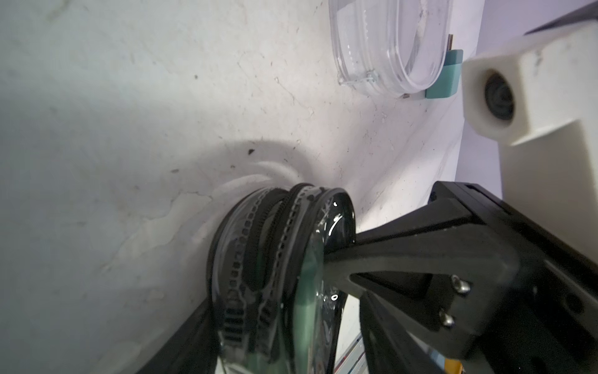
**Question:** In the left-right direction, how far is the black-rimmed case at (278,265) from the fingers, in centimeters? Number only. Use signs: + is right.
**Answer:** -0.6

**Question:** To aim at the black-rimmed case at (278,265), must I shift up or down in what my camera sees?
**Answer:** up

